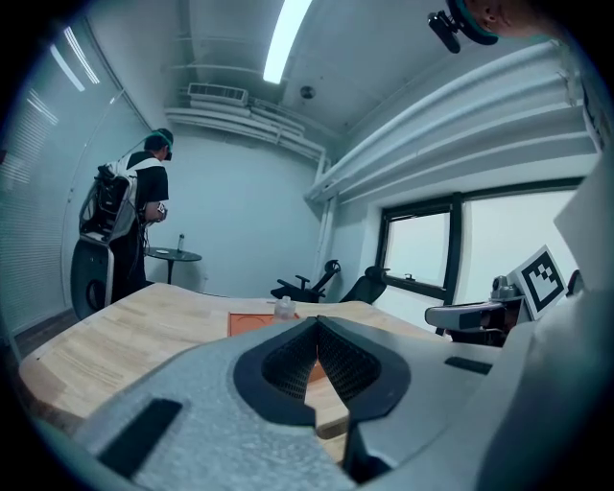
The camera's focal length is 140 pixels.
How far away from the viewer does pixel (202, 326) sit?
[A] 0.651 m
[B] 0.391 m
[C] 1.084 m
B
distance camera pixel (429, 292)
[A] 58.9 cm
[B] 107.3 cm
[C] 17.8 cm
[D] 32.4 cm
B
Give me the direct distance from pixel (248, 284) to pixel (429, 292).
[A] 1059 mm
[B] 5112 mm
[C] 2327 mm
C
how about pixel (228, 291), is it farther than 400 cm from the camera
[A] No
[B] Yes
A
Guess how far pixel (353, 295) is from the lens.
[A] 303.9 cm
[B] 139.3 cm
B
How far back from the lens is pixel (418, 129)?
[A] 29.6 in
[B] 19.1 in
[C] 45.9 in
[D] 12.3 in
A
